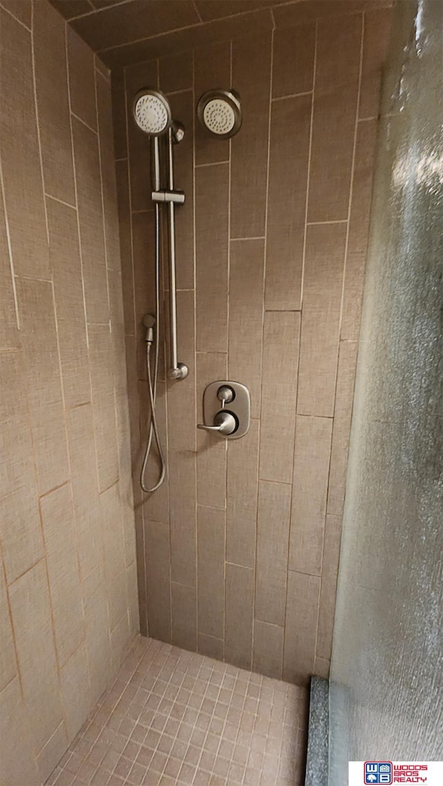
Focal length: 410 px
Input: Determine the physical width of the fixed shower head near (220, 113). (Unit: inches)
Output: 5.1 in
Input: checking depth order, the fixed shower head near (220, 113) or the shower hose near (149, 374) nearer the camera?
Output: the fixed shower head
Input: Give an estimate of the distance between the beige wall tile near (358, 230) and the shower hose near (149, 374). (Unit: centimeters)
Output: 74.6 cm
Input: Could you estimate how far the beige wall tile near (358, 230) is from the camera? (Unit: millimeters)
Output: 1085 mm
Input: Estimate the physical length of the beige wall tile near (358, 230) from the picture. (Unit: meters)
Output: 0.576 m
